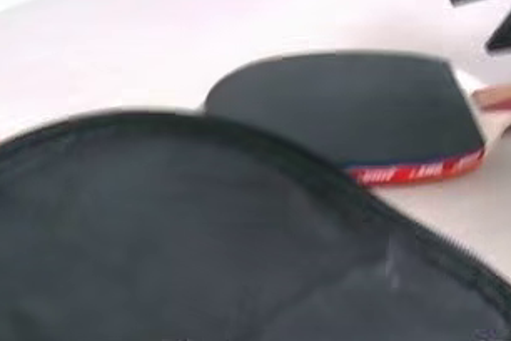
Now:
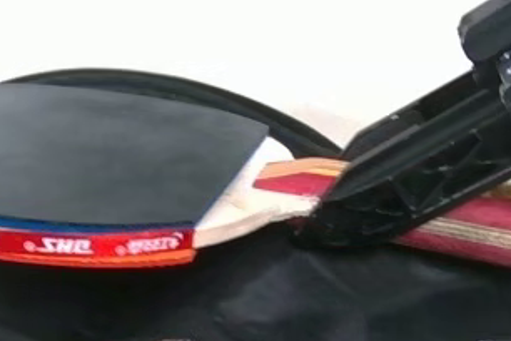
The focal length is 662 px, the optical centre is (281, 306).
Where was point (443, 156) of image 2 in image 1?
moved
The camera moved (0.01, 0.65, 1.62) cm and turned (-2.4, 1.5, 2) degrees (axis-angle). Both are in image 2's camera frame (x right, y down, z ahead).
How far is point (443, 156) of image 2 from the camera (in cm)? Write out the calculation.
Match in image 1: it moved, so can't triangulate
Estimated depth ≈ 19.0 cm
